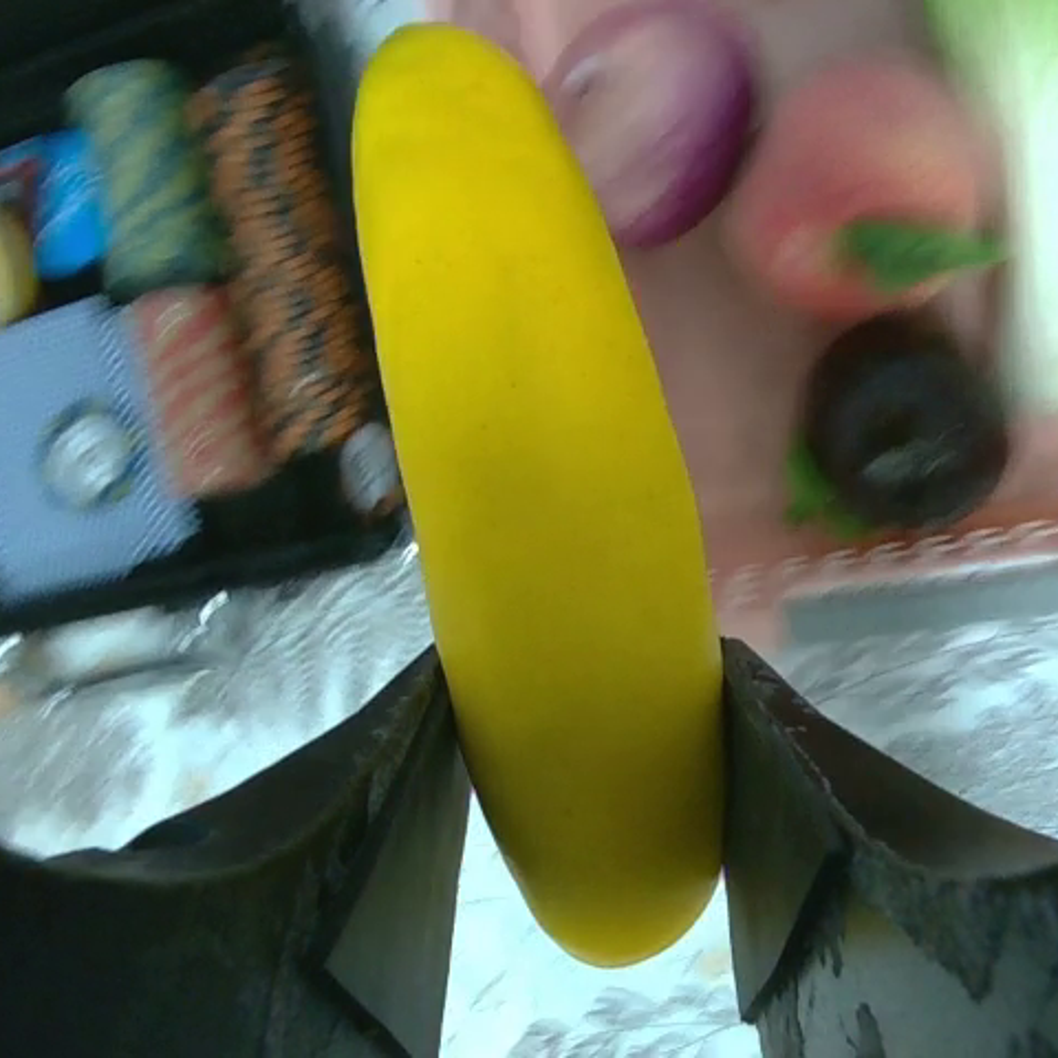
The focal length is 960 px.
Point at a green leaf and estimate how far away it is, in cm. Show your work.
Pixel: (902, 254)
Opposite edges: (841, 249), (978, 268)
Apparent size = √((978 − 841)² + (268 − 249)²) = 138 px
Physical size ≈ 3.6 cm
Depth = focal length × physical size ÷ apparent size = 960 × 3.6 ÷ 138 = 25.0 cm
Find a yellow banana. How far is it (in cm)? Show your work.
Pixel: (545, 479)
Opposite edges: (412, 516), (682, 461)
Apparent size = √((682 − 412)² + (516 − 461)²) = 276 px
Physical size ≈ 3.3 cm
Depth = focal length × physical size ÷ apparent size = 960 × 3.3 ÷ 276 = 11.5 cm
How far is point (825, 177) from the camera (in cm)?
25.0
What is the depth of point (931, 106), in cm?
24.7
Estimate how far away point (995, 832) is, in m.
0.073
